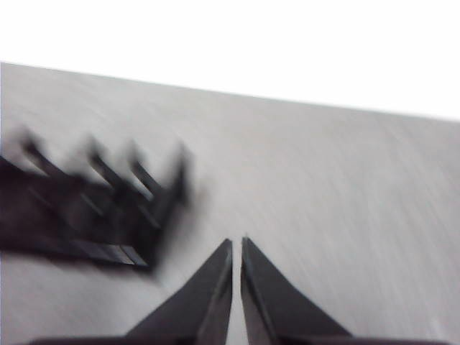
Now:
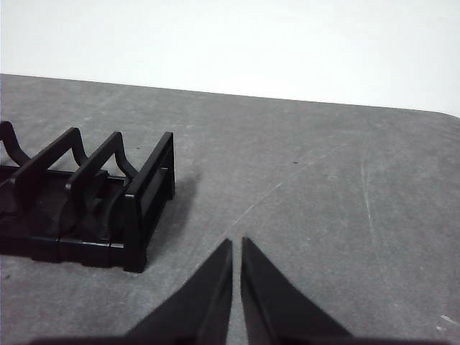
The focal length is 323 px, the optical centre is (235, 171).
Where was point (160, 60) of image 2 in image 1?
[176, 61]
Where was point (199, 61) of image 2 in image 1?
[214, 62]
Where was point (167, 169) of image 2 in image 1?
[180, 176]
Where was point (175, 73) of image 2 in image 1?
[190, 74]
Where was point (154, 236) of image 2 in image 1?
[166, 238]
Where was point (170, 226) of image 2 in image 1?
[181, 230]
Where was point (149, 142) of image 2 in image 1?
[164, 145]
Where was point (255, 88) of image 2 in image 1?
[269, 89]
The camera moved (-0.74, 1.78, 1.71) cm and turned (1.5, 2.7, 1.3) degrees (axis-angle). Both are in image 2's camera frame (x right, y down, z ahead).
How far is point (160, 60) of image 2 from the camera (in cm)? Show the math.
In image 1: (176, 61)
Lens distortion: small
Without the rotation = (176, 61) rotated by (-1.5, -2.7, -1.3) degrees = (158, 71)
Shift in y = 71 - 60 = 11 px
Pixels from centre = 71 - 171 = -100 px
Depth = (focal length * move down - pixels from centre * move ahead) / shift = (323 * 1.78 - (-100) * 1.71) / 11 = (574.94 - (-171)) / 11 = 745.94 / 11 = 67.8 cm
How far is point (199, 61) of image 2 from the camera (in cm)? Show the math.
In image 1: (214, 62)
Lens distortion: small
Without the rotation = (214, 62) rotated by (-1.5, -2.7, -1.3) degrees = (197, 72)
Shift in y = 72 - 61 = 11 px
Pixels from centre = 72 - 171 = -99 px
Depth = (focal length * move down - pixels from centre * move ahead) / shift = (323 * 1.78 - (-99) * 1.71) / 11 = (574.94 - (-169.29)) / 11 = 744.23 / 11 = 67.7 cm
